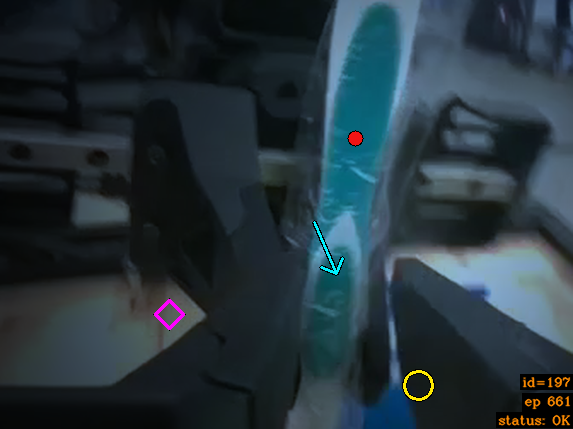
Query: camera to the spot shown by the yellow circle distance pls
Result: about 8.9 cm
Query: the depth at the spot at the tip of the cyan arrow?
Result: about 10.1 cm
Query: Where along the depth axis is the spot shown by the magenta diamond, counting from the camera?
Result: about 47.9 cm
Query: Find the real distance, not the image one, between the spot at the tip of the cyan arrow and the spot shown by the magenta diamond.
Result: about 40.0 cm
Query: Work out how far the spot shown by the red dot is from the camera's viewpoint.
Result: about 9.4 cm
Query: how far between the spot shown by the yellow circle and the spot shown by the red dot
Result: about 4.2 cm
